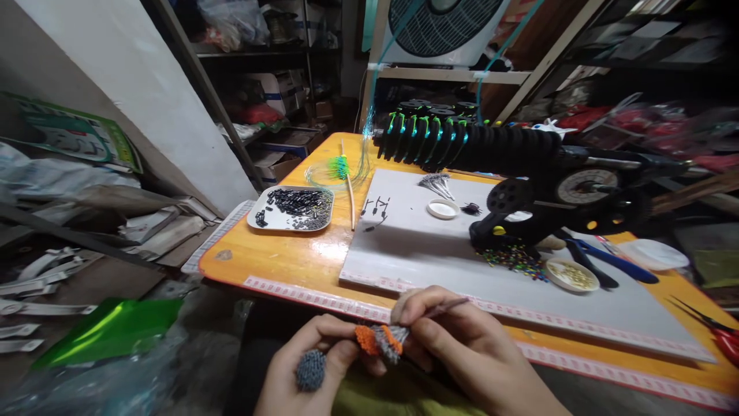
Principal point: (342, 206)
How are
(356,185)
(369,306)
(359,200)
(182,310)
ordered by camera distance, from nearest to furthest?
(369,306)
(359,200)
(356,185)
(182,310)

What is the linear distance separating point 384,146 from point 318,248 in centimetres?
20.5

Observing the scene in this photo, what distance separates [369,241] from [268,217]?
18.1 cm

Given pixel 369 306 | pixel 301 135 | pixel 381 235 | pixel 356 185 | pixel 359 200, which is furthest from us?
pixel 301 135

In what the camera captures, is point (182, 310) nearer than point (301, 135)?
Yes

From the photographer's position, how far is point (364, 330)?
14.1 centimetres

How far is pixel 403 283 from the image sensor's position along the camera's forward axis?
22.5 cm

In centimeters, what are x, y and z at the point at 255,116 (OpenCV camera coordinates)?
(-47.7, -65.0, 100.5)

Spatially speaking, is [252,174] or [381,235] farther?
[252,174]

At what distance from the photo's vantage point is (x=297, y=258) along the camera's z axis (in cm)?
26.3

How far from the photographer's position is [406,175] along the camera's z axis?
16.36 inches

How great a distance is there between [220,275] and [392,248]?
0.237 meters

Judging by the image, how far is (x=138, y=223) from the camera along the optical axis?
641 millimetres

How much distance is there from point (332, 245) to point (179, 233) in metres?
0.848

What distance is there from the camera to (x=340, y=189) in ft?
1.296

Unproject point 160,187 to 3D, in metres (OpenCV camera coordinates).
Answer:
(-0.715, -0.097, 0.723)

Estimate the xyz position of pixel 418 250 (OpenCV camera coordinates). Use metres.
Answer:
(0.109, 0.085, 0.266)

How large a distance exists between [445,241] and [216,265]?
0.332 metres

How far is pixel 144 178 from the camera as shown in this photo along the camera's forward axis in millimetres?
679

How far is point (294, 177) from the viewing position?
41.7 centimetres

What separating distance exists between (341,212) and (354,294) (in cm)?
17.3

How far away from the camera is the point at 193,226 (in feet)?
2.692

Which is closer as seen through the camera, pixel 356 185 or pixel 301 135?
pixel 356 185
